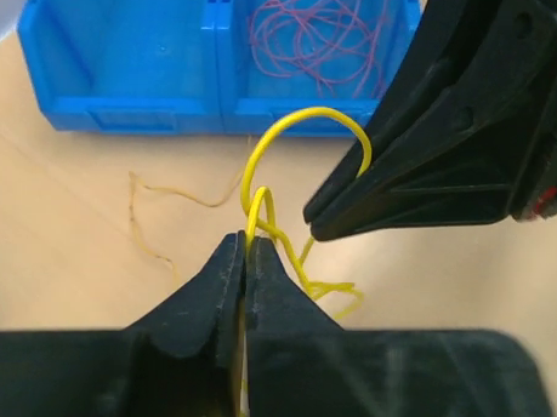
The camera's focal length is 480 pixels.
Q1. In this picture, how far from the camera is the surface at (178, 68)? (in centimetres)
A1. 46.0 centimetres

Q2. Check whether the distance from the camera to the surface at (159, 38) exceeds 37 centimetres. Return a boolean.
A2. true

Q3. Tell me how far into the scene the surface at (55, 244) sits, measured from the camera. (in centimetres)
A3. 39.5 centimetres

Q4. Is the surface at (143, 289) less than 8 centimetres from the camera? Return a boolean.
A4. false

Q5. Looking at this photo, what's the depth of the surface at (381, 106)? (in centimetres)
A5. 18.2 centimetres

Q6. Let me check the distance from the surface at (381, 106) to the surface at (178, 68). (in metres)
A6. 0.325 metres

